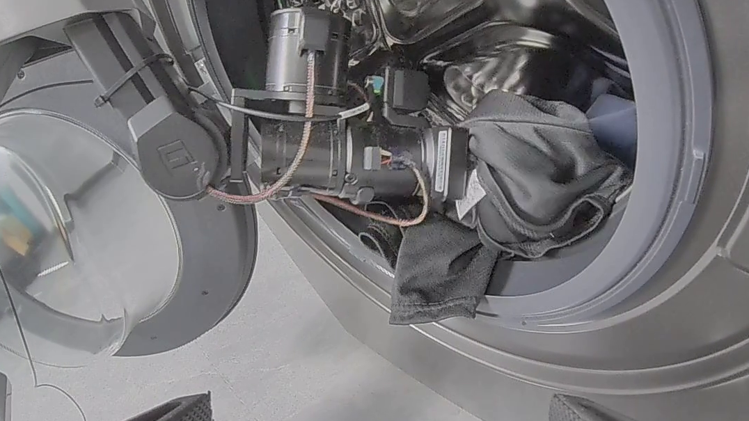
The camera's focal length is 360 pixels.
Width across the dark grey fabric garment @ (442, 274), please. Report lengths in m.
approximately 0.068 m

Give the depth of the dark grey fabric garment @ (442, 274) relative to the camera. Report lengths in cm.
approximately 25.8 cm

